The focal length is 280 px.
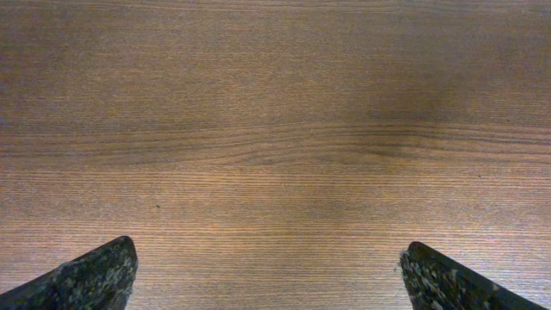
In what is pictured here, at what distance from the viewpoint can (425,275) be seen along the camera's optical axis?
0.277 ft

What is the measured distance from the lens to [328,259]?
9.31 inches

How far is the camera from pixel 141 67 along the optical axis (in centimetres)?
27.9

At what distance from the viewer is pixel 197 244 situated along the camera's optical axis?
0.24 meters

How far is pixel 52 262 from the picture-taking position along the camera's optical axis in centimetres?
23.0

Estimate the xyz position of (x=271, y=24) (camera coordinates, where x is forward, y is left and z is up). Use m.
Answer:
(0.296, 0.005, 0.139)

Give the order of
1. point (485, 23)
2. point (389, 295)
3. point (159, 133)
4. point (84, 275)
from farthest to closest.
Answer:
point (485, 23) > point (159, 133) > point (389, 295) > point (84, 275)

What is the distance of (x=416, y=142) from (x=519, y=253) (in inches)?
5.04

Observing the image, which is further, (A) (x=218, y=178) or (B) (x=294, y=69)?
(B) (x=294, y=69)

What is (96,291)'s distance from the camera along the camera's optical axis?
7.3cm

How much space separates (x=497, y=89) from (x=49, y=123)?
44.2 centimetres

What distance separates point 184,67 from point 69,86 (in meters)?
0.11

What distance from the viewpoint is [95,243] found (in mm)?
235

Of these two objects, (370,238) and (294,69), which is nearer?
(370,238)

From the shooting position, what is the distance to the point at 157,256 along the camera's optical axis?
234 mm

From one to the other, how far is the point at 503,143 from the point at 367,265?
180 mm

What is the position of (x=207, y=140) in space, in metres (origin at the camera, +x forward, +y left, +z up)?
(0.261, 0.063, 0.014)

